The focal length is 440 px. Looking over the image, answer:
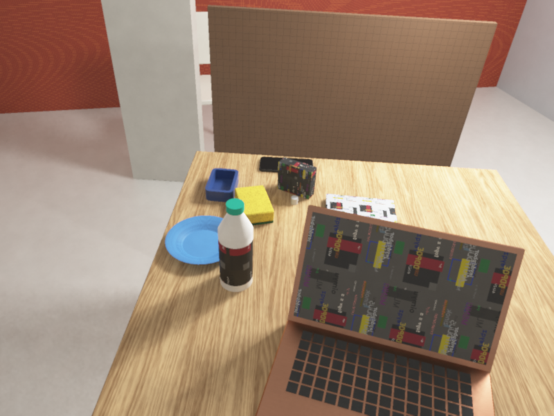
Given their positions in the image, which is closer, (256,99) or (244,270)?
(244,270)

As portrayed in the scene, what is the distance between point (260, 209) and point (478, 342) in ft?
1.596

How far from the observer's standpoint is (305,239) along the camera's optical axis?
2.324 ft

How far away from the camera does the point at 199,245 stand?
885mm

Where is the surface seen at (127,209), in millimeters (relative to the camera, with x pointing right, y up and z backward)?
(-840, -10, -2446)

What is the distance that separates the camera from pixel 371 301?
2.291 feet

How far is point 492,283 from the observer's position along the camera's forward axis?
0.653m

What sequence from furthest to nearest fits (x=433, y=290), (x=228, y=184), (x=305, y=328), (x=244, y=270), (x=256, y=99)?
(x=256, y=99)
(x=228, y=184)
(x=244, y=270)
(x=305, y=328)
(x=433, y=290)

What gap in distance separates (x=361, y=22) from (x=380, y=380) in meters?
1.018

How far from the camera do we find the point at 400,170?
45.67 inches

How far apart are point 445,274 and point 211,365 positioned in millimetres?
385

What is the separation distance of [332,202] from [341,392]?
467 millimetres

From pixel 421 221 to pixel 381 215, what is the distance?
9.7cm

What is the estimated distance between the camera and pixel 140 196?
2.551 meters

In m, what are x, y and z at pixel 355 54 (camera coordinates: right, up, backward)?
(0.240, 0.468, -1.331)

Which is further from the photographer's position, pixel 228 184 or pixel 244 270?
pixel 228 184

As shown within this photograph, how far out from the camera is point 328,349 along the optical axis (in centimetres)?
69.1

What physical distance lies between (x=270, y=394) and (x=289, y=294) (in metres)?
0.205

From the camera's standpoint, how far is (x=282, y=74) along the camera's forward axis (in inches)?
54.33

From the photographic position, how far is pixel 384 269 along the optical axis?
2.250ft

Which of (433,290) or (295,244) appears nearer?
(433,290)

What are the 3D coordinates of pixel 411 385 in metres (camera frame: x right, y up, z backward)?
(0.200, -0.263, -0.649)

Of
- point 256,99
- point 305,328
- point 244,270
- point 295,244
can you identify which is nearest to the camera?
point 305,328
